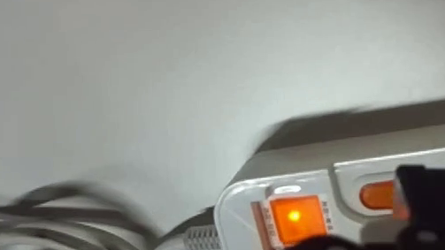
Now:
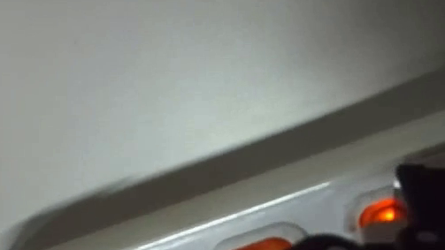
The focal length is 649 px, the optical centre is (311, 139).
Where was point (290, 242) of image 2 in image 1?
out of view
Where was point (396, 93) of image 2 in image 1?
out of view
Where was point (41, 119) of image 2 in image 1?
[318, 45]
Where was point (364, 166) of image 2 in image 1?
out of view
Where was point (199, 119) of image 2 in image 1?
out of view
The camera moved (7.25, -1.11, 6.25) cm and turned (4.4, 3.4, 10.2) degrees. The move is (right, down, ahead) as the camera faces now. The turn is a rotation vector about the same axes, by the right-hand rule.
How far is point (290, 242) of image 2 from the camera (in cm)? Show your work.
Same point in image 1: out of view, so can't triangulate
Estimated depth ≈ 18.2 cm
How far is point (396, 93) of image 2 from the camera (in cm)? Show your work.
Same point in image 1: out of view, so can't triangulate
Estimated depth ≈ 20.3 cm
